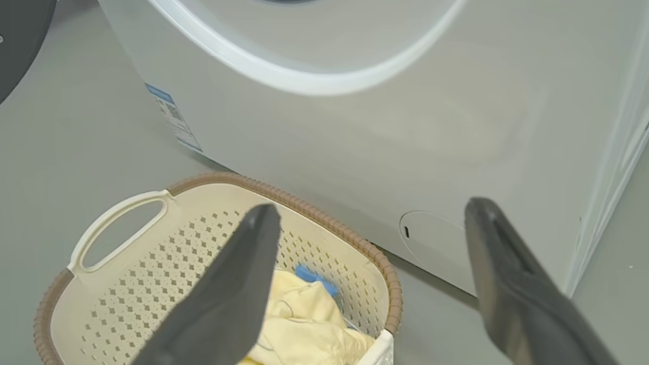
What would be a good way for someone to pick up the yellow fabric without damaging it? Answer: Pinch a loose fold gently and lift it slowly so it doesn't snag.
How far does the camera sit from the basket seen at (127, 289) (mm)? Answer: 482 millimeters
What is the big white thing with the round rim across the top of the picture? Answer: A front-loading washing machine
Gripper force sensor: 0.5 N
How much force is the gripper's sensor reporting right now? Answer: 0.5 N
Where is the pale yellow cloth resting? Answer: The pale yellow cloth is in the laundry basket.
